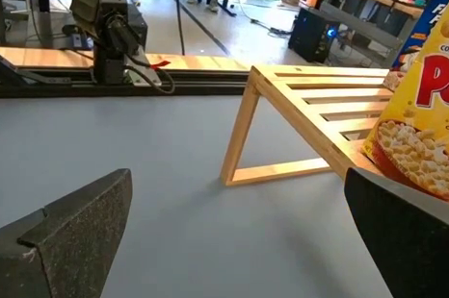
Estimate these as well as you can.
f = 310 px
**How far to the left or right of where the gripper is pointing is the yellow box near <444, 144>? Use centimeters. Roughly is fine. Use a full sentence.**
Measured sideways from the fingers, the position of the yellow box near <444, 144> is 12 centimeters right.

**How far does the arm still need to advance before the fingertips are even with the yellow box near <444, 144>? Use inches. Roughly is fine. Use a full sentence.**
Looking down the gripper's axis, the fingertips are behind the yellow box near <444, 144> by 3 inches.

